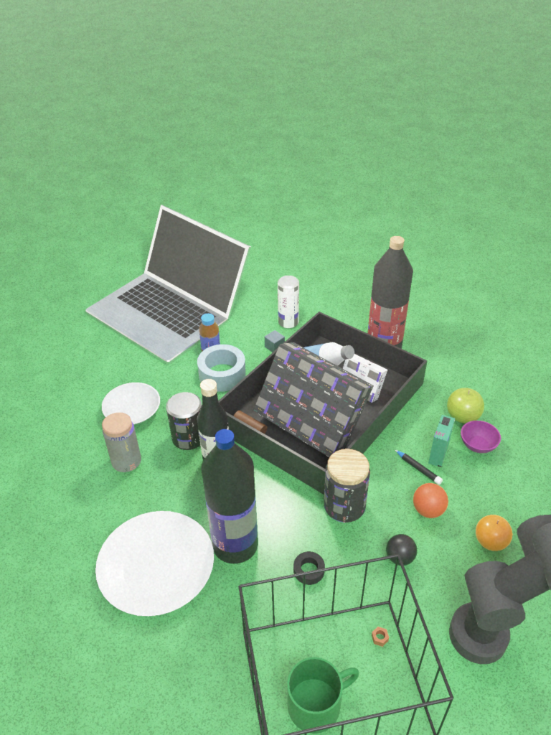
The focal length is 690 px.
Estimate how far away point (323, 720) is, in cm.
103.7
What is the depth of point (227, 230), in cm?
211.5
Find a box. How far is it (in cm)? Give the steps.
Pixel: (312, 398)
Edge pixels: (267, 375), (356, 423)
Apparent span = sqrt((356 - 267)^2 + (423 - 375)^2) = 101 px
Physical span: about 21.4 cm
Distance = focal length * physical span / apparent span = 690 * 21.4 / 101 = 146.2 cm
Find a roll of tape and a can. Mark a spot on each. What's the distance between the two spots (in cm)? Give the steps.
Roll of tape: at (220, 358), depth: about 166.7 cm
Can: at (288, 301), depth: about 170.9 cm
Offset across the image: about 21.7 cm
Depth offset = 170.9 - 166.7 = 4.2 cm
Total distance = sqrt(offset across the image^2 + depth offset^2) = sqrt(21.7^2 + 4.2^2) = 22.1 cm
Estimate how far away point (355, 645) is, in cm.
117.0
